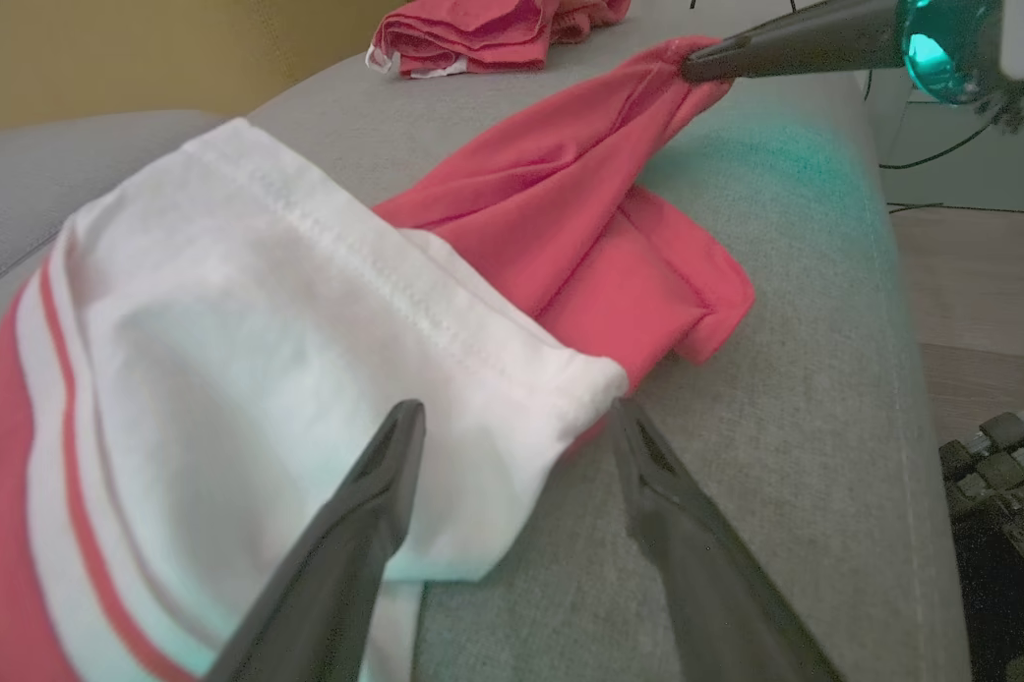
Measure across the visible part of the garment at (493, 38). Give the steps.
Physical size ≈ 14.7 cm
Edge pixels: (373, 38), (584, 38)
Size in pixels = 584 − 373 = 211 px
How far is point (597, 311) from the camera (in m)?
0.138
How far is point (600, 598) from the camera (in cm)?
9.8
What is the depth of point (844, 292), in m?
0.163
